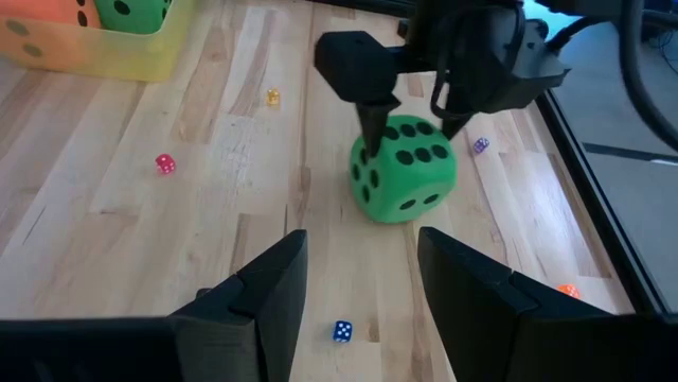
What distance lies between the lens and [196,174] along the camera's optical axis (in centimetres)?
34.5

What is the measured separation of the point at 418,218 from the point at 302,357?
17.9cm

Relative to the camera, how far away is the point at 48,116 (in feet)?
1.15

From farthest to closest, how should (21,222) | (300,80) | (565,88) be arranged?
(565,88) → (300,80) → (21,222)

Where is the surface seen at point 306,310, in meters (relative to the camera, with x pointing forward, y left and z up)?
(0.291, 0.025, -0.102)

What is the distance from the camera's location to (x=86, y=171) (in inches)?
12.76

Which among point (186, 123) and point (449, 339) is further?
point (186, 123)

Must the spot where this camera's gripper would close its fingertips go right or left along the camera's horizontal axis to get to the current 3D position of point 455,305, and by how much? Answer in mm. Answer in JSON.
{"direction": "right", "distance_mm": 18}

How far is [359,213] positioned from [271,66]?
0.24 metres

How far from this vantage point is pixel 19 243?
27.8 centimetres

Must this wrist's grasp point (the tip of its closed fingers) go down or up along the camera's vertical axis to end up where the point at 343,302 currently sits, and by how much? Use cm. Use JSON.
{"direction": "down", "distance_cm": 8.0}

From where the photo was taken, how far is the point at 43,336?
33 millimetres

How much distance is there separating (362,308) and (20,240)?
289mm

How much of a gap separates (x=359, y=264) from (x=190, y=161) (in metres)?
0.20

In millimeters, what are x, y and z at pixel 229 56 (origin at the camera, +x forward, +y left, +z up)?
(454, 142, 175)

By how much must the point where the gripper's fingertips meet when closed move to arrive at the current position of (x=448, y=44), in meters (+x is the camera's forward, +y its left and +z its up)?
(0.121, -0.065, 0.116)

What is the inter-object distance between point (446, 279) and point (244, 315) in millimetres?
51

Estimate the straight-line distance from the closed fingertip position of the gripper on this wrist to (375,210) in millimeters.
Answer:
218

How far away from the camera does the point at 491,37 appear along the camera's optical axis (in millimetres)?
205

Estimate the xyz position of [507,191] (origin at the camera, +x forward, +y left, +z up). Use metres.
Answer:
(0.409, -0.204, -0.003)

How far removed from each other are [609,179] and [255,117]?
2.01m

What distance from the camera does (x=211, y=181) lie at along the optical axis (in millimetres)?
343

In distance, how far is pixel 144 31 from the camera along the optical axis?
1.365 ft

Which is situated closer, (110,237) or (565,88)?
(110,237)

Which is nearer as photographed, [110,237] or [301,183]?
[110,237]

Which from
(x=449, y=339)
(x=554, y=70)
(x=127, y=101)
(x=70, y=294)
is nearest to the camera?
(x=449, y=339)

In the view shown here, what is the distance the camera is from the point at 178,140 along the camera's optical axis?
363 millimetres
